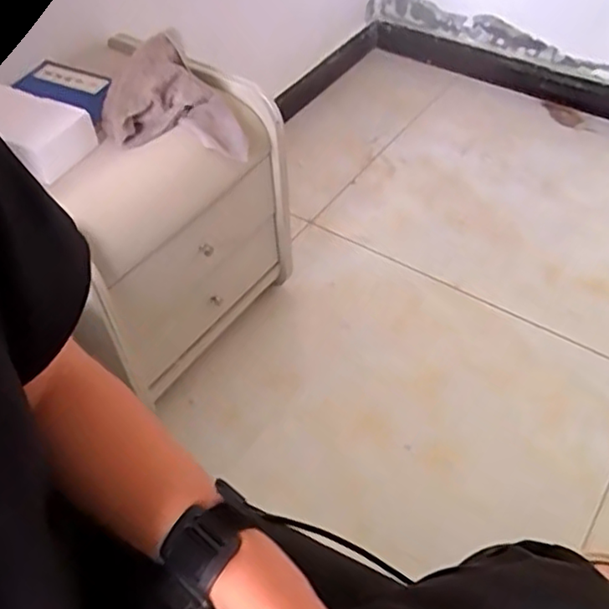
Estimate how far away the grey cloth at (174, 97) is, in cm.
97.0
